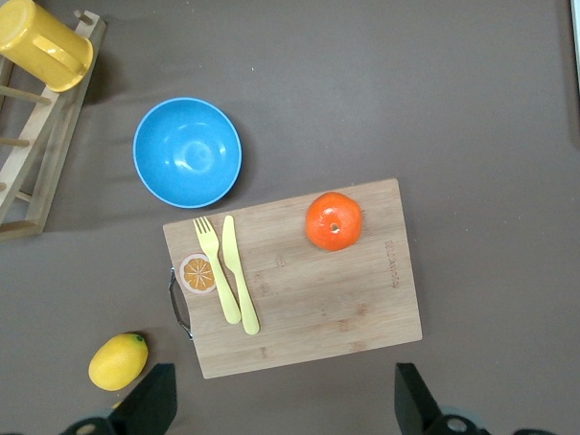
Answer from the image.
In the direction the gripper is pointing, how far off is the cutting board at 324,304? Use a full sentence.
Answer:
Moving straight along its axis, the tool tip reaches the level of the cutting board at 324,304 after 36.1 centimeters.
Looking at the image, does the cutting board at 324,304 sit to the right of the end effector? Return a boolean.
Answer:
true
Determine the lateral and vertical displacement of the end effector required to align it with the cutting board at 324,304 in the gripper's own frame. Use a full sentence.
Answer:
Aligning the claw with the cutting board at 324,304 in gripper coordinates takes 3.0 centimeters right and 7.3 centimeters down.
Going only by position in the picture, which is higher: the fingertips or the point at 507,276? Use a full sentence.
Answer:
In the picture, the point at 507,276 appears higher than the fingertips.
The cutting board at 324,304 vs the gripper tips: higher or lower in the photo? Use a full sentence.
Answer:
The cutting board at 324,304 is higher in the photo.
